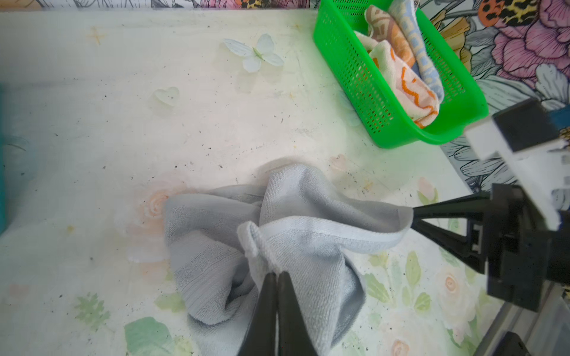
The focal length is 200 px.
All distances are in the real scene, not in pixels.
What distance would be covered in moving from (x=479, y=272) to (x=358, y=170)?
0.201 meters

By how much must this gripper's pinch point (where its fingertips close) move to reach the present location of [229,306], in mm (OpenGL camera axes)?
(-47, -72, -100)

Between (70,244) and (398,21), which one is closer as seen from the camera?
(70,244)

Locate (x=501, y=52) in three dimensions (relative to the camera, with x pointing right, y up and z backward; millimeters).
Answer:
(448, 223, -400)

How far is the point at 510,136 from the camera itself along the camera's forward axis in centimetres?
15.7

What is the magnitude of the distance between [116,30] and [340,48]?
381 millimetres

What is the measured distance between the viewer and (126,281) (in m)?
0.214

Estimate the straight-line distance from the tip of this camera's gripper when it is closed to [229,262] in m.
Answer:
0.126

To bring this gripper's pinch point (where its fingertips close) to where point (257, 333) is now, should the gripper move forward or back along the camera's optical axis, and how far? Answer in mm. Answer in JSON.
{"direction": "back", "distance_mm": 32}

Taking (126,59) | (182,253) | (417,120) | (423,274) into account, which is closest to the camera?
(182,253)

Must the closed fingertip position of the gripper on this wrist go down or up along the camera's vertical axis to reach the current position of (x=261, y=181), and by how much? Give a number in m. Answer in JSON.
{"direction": "up", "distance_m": 0.037}

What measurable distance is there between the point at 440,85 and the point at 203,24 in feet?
1.549

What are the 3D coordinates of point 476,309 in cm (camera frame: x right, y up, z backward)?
(33.6, -21.9, -33.9)

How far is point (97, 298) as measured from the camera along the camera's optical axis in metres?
0.203

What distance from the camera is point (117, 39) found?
311 millimetres

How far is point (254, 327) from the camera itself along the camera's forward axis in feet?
0.208

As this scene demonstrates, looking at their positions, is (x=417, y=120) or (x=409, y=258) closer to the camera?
(x=409, y=258)

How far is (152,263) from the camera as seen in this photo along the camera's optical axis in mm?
227

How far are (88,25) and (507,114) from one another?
1.702 ft

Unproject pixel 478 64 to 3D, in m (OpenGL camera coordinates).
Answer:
(0.434, 0.217, -0.432)

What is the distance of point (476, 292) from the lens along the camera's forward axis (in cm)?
35.1

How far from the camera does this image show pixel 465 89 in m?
0.415

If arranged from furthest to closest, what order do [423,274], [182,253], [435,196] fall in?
[435,196] > [423,274] > [182,253]

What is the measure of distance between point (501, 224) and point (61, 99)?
0.497m

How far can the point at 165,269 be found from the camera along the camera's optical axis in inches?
8.98

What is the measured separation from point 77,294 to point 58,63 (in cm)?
28.1
